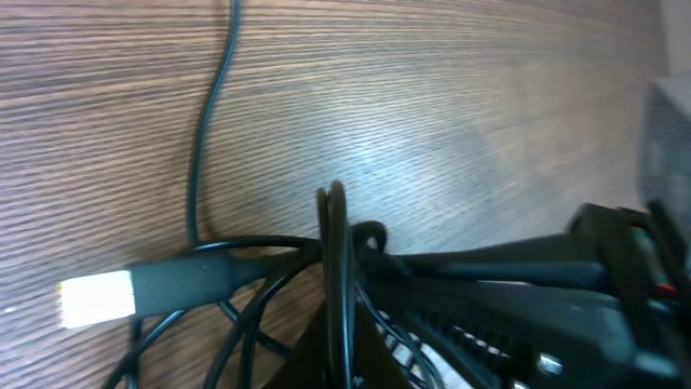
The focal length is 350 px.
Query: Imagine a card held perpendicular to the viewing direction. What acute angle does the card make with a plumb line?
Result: about 54 deg
